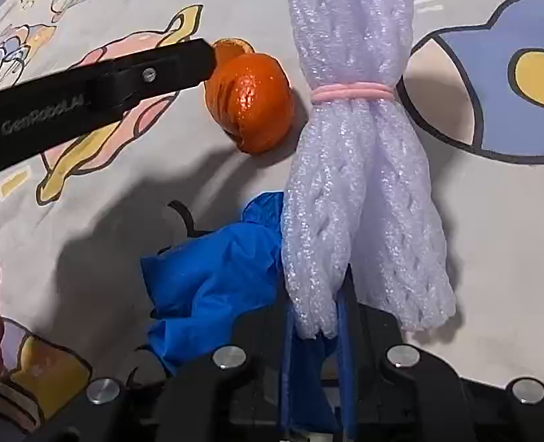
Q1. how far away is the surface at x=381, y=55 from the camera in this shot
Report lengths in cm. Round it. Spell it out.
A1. Eleven centimetres

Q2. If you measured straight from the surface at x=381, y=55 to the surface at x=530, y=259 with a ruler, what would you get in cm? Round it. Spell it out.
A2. Nine centimetres

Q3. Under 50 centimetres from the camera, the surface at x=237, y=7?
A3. Yes

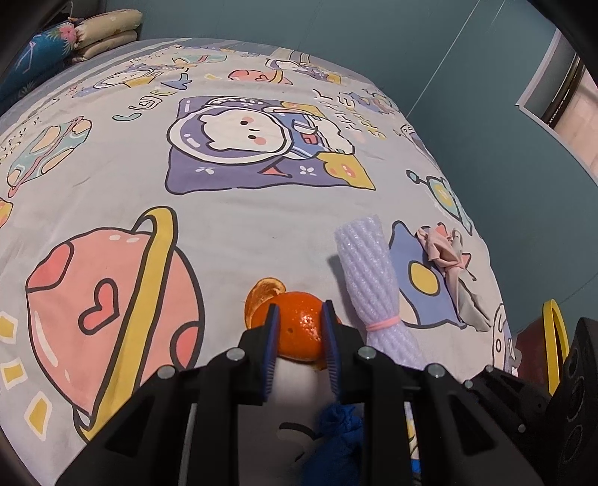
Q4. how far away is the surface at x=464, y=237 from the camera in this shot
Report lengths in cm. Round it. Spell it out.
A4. Thirty centimetres

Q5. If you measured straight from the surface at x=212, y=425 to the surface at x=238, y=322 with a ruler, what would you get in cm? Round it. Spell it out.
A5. Nine centimetres

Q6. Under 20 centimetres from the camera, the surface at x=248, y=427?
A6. Yes

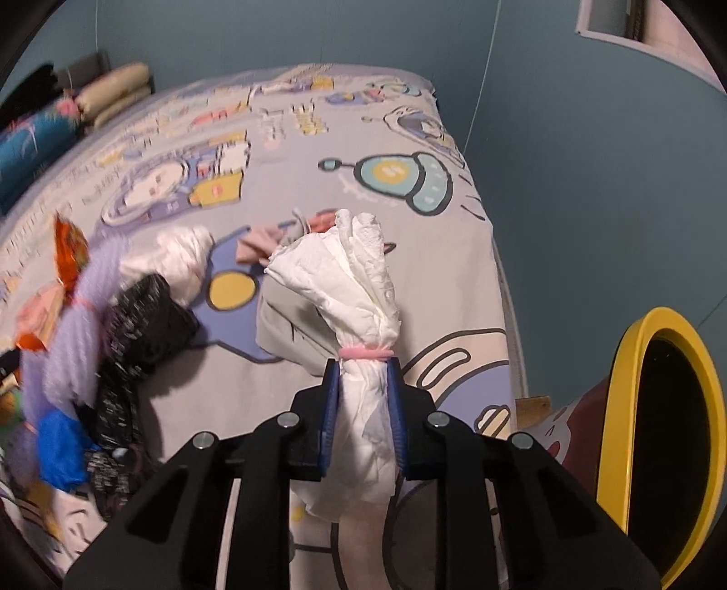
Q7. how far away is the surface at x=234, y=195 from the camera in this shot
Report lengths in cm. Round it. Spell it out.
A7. Twenty-eight centimetres

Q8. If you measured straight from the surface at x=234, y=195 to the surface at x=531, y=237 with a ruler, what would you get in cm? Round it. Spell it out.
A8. Seventy-eight centimetres

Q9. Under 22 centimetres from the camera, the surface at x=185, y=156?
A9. No

